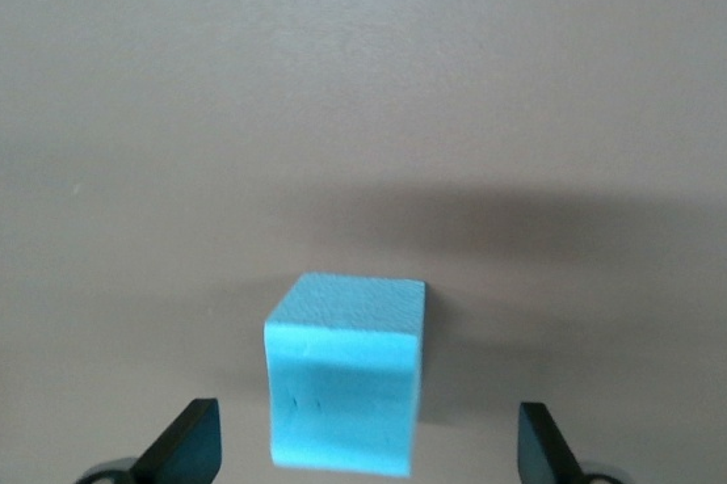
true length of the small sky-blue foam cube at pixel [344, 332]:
8.6 cm
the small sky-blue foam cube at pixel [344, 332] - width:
6.1 cm
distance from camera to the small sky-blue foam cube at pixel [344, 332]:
19.9 cm
